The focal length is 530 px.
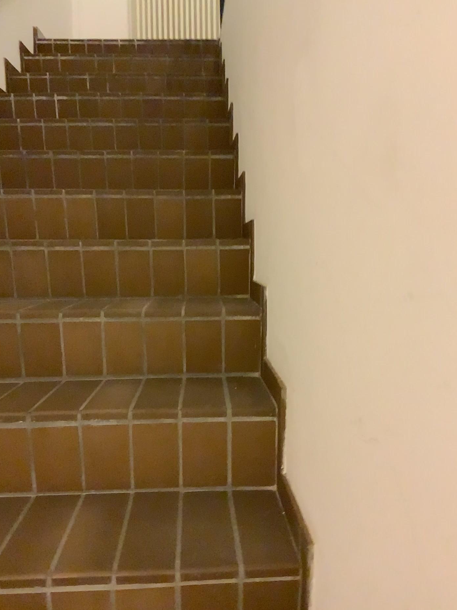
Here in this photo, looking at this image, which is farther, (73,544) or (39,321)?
(39,321)

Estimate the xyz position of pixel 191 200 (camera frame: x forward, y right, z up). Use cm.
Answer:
(198, -14, 39)

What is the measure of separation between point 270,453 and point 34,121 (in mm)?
1980

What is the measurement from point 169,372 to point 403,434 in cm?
96

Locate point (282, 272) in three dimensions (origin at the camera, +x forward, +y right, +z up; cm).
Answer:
(112, 12, 7)

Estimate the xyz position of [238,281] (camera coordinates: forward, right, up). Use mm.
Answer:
(1665, 31, 73)

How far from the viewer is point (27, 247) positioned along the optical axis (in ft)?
5.36

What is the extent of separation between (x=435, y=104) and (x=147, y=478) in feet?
3.16

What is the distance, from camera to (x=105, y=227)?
186 centimetres

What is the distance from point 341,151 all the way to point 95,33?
14.6ft

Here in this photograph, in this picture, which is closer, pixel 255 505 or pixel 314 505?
pixel 314 505

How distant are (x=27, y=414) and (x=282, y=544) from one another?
1.94 ft

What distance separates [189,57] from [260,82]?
6.65ft

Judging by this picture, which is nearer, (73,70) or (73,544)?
(73,544)

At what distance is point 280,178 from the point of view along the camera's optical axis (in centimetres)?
115

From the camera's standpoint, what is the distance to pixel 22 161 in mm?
2163

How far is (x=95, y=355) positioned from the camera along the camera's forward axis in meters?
1.38

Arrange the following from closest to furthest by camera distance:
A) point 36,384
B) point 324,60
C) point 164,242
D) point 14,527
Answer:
point 324,60, point 14,527, point 36,384, point 164,242

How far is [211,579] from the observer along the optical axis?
2.89 feet

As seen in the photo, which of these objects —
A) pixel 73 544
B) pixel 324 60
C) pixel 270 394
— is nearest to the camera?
pixel 324 60

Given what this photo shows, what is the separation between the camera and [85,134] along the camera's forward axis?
2352mm

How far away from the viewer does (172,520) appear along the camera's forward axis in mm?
1015

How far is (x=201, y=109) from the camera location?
2.66 meters
